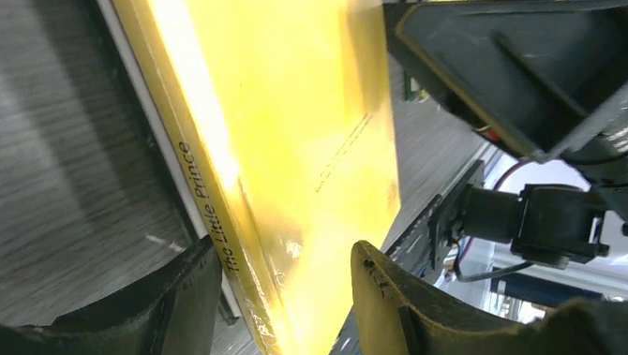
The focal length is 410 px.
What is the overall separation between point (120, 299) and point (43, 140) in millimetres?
62

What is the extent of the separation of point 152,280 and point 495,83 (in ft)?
0.491

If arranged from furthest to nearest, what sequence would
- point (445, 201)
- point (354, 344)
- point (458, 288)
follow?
point (458, 288) → point (445, 201) → point (354, 344)

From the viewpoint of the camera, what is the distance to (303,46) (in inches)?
5.65

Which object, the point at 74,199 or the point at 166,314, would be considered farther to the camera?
the point at 74,199

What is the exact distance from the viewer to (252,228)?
0.125 metres

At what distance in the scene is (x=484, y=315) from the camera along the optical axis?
7.5 centimetres

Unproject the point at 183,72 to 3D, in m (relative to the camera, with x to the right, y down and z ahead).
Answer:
(-0.032, -0.025, 0.097)

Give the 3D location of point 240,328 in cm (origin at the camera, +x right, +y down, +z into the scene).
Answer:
(-3.8, 7.8, 20.3)

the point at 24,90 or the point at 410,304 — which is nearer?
the point at 410,304

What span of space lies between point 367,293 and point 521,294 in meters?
0.884

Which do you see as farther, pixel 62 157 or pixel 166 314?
pixel 62 157

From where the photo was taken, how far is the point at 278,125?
0.133m

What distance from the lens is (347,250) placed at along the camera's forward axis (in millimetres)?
189

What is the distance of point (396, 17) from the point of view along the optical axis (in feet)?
0.722

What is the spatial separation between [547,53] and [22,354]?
19.0 cm

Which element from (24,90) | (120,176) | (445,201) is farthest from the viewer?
(445,201)

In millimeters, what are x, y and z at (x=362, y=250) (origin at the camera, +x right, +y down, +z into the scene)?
(15, 23, 125)

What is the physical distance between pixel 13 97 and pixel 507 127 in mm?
173

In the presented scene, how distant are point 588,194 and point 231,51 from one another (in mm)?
442

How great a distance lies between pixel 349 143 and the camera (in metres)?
0.183

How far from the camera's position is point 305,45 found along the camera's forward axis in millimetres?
144

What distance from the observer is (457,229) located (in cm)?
49.2
